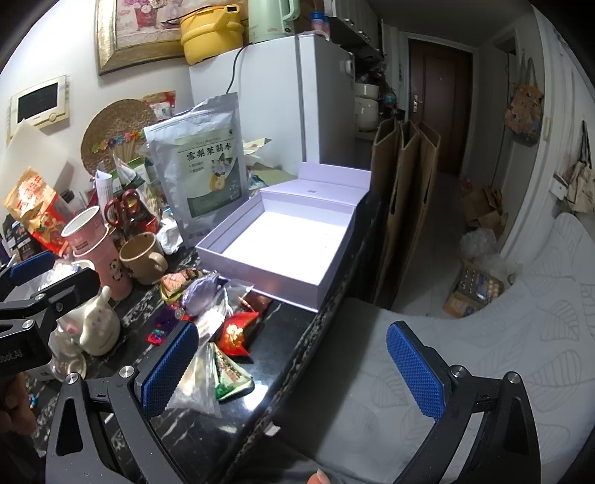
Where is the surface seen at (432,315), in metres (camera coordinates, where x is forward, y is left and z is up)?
(1.067, -0.769, -0.338)

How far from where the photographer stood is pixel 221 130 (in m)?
0.382

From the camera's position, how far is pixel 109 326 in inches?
9.79

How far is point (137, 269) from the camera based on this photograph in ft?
1.126

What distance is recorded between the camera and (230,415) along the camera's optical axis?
21.5 cm

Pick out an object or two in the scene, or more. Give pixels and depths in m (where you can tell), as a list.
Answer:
- red packet (235, 333): 0.271 m
- white figurine (97, 324)
- open white box (282, 245): 0.439 m
- grey sofa (483, 353)
- green packet (231, 377): 0.234 m
- purple sachet (202, 292): 0.295 m

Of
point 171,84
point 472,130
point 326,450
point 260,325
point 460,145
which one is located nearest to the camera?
point 260,325

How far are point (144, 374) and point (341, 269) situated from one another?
359 millimetres

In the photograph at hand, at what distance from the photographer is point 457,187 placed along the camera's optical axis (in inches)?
91.55

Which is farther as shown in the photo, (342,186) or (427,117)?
(427,117)

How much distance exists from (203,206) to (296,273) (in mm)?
226

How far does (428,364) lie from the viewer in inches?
2.68

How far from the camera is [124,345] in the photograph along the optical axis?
27.9 centimetres

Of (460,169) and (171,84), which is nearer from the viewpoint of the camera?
(171,84)

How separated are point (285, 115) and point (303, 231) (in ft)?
1.254

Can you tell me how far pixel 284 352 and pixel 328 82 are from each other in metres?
0.708

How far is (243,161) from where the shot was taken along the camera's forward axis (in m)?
0.457

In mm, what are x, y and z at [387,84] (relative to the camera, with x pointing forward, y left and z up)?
(1893, -1064, 1902)
